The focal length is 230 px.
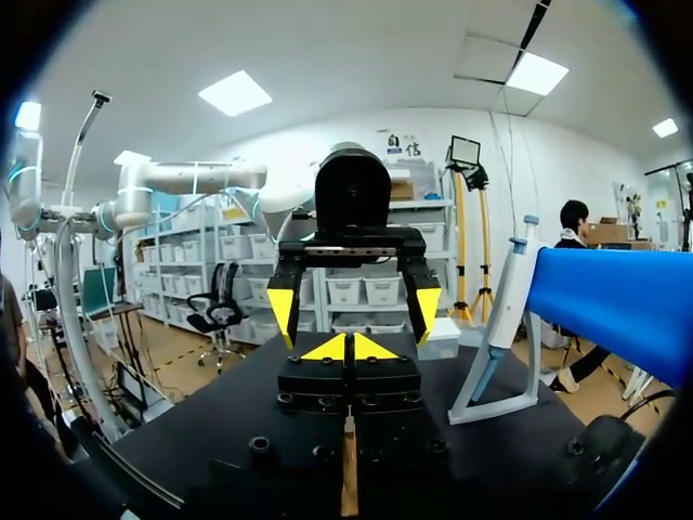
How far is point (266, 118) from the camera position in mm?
2313

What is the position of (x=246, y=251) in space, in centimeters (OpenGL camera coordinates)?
(-104.9, 0.9, -212.5)

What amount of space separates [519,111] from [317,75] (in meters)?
2.442

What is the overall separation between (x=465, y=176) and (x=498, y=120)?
1.169 m

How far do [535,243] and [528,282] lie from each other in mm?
41

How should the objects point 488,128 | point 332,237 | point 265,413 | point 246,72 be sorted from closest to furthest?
point 332,237 → point 265,413 → point 246,72 → point 488,128

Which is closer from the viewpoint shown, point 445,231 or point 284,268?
point 284,268

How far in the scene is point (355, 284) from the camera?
1.869m

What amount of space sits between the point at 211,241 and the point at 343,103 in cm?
220.7

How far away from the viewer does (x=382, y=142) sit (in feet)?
7.571

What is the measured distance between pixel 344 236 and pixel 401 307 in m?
1.712

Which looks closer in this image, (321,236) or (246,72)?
(321,236)

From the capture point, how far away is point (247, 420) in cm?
27.5

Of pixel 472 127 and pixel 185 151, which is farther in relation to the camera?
pixel 185 151

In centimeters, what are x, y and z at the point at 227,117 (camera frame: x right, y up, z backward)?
(-147.9, 162.4, -210.3)

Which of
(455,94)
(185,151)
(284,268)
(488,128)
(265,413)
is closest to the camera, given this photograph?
(284,268)

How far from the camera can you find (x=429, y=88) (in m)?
1.828

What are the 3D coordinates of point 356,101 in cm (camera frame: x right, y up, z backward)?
(6.4, 168.3, -214.3)

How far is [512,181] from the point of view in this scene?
6.665 feet

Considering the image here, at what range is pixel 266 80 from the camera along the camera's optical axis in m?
1.620

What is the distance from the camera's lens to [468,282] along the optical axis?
2109 mm

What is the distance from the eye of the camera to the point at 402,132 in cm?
226.5

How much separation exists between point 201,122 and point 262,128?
84.0 cm
